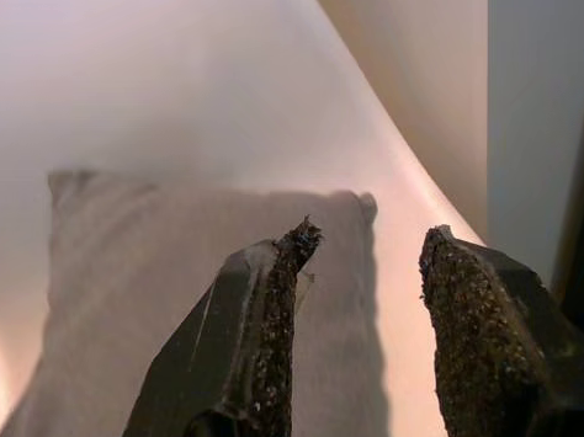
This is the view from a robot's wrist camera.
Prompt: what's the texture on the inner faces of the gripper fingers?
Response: rough, dark and speckled

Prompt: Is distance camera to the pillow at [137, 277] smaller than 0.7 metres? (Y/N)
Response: Y.

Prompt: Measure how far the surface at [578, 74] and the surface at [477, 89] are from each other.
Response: 0.13 metres.

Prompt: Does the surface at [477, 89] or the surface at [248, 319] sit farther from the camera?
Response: The surface at [477, 89].

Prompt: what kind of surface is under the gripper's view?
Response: A smooth, plain whitish surface with a raised, curved edge.

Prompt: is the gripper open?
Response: yes, there's a gap between the fingers

